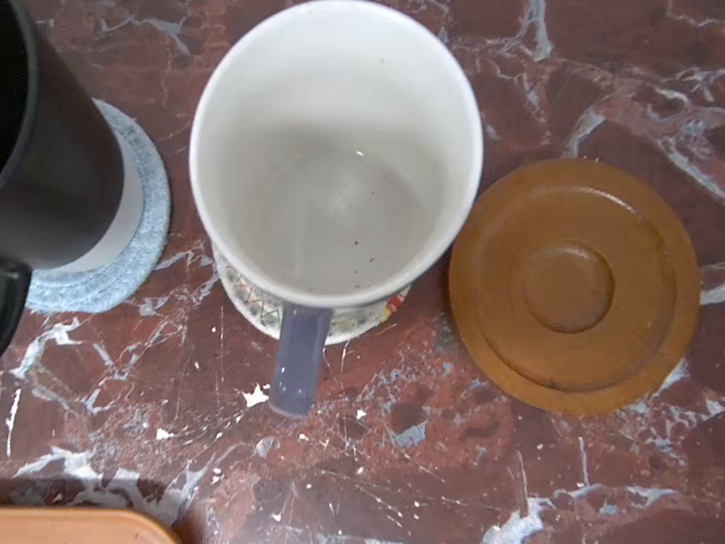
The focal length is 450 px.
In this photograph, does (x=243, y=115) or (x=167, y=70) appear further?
(x=167, y=70)

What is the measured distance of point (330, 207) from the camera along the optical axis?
224 mm

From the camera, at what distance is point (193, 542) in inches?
7.92

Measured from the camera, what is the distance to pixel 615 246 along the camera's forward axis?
0.231m

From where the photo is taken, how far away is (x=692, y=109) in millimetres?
254

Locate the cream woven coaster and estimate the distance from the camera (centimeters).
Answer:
(254, 307), 21.3 centimeters

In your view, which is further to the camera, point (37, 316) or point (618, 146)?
point (618, 146)

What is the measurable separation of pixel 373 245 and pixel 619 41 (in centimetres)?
15.5

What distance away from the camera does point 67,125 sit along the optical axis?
0.134 metres

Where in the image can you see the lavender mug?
(333, 151)

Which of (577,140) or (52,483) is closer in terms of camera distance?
(52,483)

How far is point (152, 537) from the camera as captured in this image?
7.73 inches

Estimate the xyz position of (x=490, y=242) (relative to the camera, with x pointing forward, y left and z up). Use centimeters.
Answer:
(22.7, -5.7, 1.2)

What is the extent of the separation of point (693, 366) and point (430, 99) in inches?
7.02

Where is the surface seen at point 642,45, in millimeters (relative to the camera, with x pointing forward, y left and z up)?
(257, -132, 102)

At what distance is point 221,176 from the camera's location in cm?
14.7

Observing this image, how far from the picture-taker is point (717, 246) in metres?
0.245

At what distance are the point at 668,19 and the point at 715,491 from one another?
211 millimetres

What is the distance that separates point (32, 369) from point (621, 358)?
0.930 ft
